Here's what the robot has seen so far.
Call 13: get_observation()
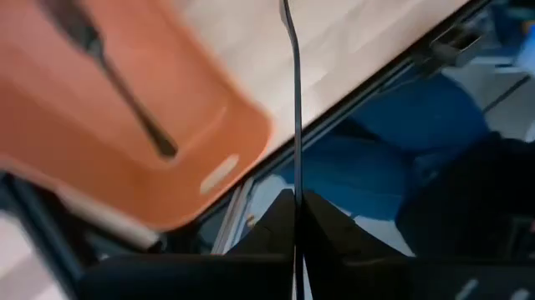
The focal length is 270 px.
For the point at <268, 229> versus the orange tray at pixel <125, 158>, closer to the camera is the point at <268, 229>.
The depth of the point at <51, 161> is 20 cm.
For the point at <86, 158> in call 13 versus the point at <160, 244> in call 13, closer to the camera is the point at <86, 158> in call 13.
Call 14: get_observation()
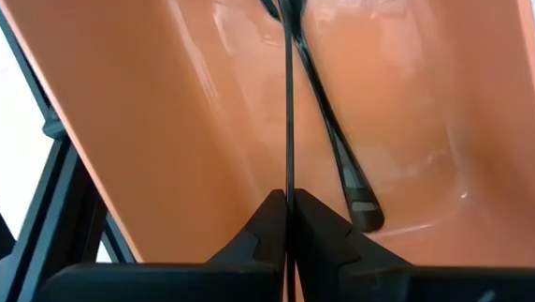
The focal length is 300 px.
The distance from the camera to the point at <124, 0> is 13 cm.
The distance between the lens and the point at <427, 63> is 14 cm.
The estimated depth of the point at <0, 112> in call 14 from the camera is 21 cm.
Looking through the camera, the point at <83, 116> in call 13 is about 24 cm away.
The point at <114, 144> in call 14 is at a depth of 11 cm.
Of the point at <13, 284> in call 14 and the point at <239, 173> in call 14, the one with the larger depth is the point at <239, 173> in call 14.
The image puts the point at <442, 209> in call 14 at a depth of 16 cm.
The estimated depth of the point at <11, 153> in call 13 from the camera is 17 cm.
